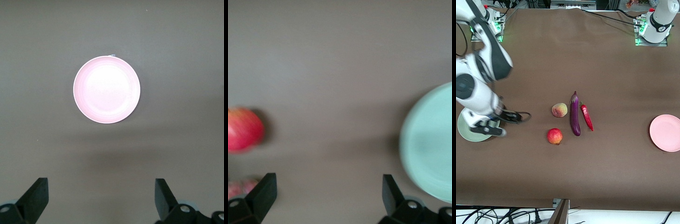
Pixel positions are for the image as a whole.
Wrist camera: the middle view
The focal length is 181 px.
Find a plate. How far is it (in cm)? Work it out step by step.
Position in the image: (449, 139)
Edges: (445, 84), (445, 201)
Size in pixels = 201 - 84 = 117 px
Actual size ≈ 21.1 cm
Distance = focal length * actual size / size in pixels = 181 * 21.1 / 117 = 32.6 cm
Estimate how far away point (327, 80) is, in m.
0.332
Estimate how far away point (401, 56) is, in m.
0.320
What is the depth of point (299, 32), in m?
0.325
